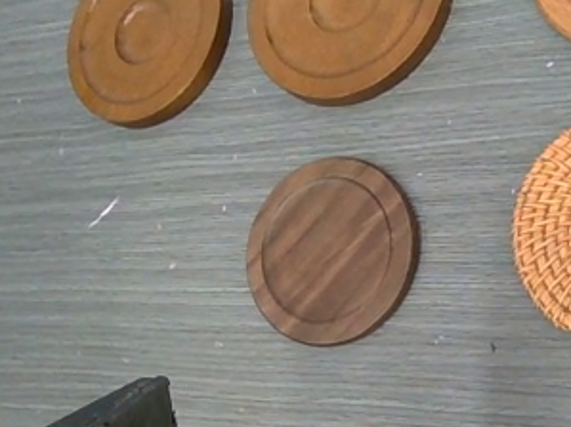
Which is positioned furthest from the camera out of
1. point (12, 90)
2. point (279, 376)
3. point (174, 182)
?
point (12, 90)

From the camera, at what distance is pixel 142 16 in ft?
1.491

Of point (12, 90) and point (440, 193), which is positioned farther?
point (12, 90)

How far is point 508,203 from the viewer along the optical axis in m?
0.317

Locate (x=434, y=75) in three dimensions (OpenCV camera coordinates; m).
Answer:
(0.070, -0.064, 0.352)

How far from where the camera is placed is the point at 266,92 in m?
0.403

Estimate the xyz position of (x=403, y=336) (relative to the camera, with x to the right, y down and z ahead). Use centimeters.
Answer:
(5.3, 5.5, 32.8)

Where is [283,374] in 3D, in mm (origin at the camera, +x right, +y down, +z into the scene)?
(-1, 77, 357)

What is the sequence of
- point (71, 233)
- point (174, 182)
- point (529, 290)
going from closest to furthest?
point (529, 290) < point (174, 182) < point (71, 233)

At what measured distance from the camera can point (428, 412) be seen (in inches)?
12.32

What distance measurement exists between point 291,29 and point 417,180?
0.106 m

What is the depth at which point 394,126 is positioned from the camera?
357 millimetres

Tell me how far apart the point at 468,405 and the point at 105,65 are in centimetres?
28.5

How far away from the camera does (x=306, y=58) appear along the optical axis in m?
0.382

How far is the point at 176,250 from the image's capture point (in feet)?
1.346

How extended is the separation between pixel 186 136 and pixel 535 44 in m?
0.192

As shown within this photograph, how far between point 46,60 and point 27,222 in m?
0.103

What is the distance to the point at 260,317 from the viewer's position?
0.371 meters

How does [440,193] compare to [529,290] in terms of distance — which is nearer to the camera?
[529,290]

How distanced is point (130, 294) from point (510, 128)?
22.0 cm

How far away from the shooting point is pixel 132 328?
414 millimetres

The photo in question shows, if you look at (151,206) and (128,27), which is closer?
(151,206)

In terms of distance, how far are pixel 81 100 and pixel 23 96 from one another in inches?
2.55
